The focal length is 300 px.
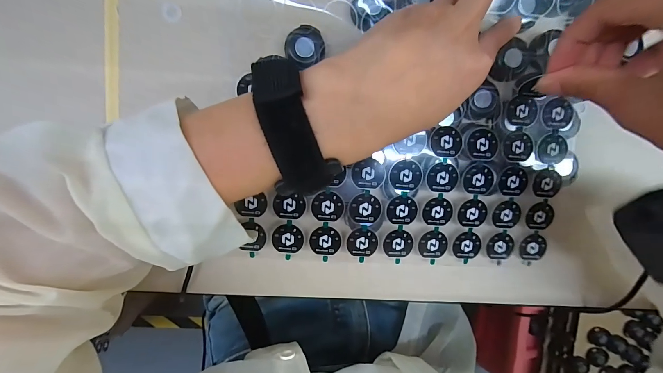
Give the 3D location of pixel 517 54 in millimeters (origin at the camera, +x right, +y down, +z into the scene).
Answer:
(143, -101, 228)

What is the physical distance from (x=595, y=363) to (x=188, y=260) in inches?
25.74

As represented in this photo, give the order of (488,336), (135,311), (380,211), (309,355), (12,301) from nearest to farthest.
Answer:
(12,301)
(380,211)
(309,355)
(488,336)
(135,311)

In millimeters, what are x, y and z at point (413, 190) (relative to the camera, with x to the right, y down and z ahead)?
(64, 3, 231)

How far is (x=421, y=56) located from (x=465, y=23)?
0.040 meters

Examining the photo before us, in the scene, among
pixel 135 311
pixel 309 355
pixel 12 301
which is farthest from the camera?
pixel 135 311

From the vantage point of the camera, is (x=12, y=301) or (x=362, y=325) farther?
(x=362, y=325)

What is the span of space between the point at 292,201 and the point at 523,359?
586mm

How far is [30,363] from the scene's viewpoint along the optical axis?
0.403ft

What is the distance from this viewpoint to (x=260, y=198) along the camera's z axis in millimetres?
226

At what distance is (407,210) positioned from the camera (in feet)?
0.764

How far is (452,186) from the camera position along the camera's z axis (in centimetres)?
23.2

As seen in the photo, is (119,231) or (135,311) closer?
(119,231)

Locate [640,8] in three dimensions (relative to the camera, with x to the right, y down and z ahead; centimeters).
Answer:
(14.1, -8.1, 13.6)

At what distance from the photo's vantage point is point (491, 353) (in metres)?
0.613

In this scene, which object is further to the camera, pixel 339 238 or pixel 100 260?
pixel 339 238

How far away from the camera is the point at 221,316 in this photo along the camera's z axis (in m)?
0.386

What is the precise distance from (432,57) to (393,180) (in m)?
0.098

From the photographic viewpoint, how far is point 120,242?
0.439 ft

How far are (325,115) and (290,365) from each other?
0.186m

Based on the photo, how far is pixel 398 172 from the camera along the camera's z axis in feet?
0.746

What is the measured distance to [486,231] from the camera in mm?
245

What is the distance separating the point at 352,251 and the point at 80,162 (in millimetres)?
176
